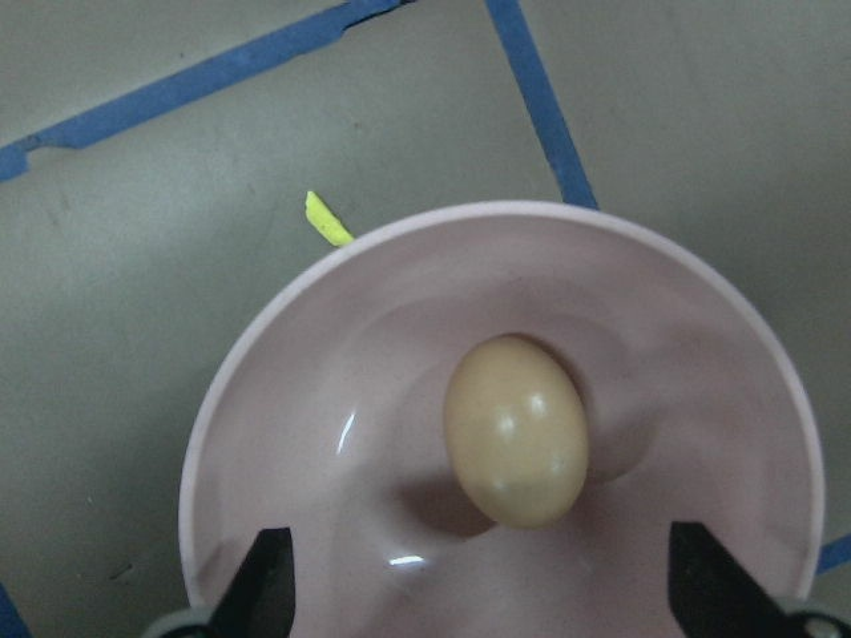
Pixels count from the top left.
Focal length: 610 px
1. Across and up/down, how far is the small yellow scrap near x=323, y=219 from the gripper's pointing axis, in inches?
1.8 inches left / 3.4 inches up.
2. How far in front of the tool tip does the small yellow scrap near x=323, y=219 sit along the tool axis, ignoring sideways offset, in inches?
1.8 inches.
